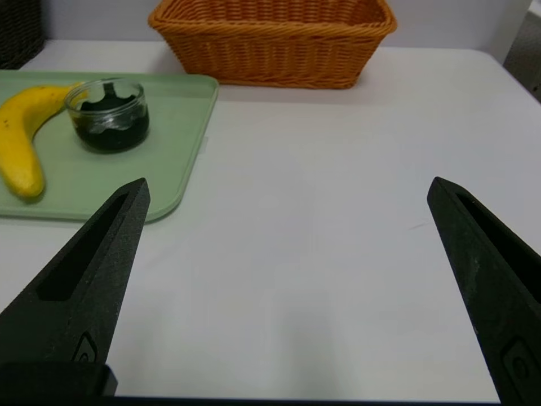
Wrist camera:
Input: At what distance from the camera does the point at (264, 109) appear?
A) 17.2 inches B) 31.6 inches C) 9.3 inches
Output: A
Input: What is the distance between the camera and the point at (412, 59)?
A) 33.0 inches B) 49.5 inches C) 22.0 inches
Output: C
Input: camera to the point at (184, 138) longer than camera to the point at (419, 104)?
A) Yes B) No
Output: B
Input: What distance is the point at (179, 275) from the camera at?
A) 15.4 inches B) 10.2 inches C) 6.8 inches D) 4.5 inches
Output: B
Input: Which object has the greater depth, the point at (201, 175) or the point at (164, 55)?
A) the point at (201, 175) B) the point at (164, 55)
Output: B
